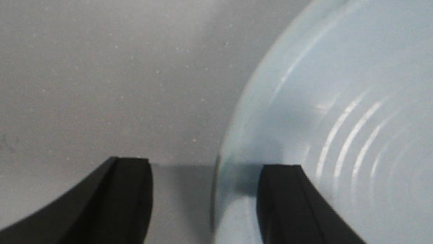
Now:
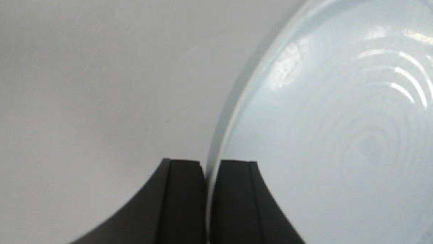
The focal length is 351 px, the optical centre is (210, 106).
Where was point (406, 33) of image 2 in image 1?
out of view
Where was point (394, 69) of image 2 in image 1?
out of view
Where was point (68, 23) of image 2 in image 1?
out of view
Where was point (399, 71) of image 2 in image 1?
out of view
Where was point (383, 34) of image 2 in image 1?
out of view
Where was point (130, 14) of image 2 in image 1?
out of view
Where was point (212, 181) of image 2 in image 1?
on the gripper
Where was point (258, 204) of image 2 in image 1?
on the gripper
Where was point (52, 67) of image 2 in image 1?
out of view
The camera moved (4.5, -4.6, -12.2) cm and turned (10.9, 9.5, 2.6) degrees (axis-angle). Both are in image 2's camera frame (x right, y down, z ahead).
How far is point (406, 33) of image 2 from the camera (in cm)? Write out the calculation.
In image 1: out of view, so can't triangulate
Depth by eye ≈ 15.2 cm
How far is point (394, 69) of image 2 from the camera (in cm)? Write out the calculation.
In image 1: out of view, so can't triangulate
Depth by eye ≈ 15.4 cm
